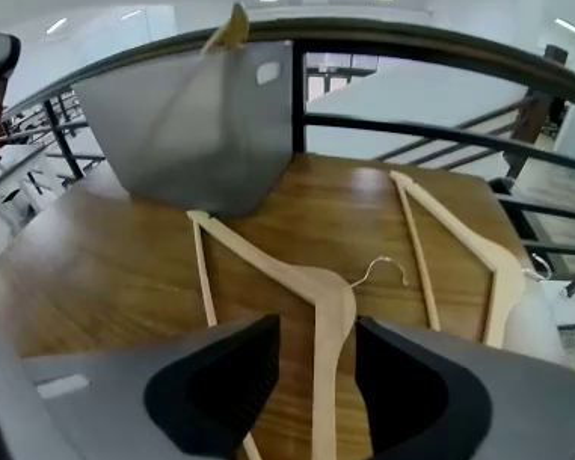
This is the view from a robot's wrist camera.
The spot at (201, 127) nearer to the lens than the spot at (323, 350)? No
Of the spot at (273, 202) and the spot at (189, 61), is the latter farther from the camera? No
dist the spot at (441, 106) to the spot at (201, 127)? 2051 millimeters
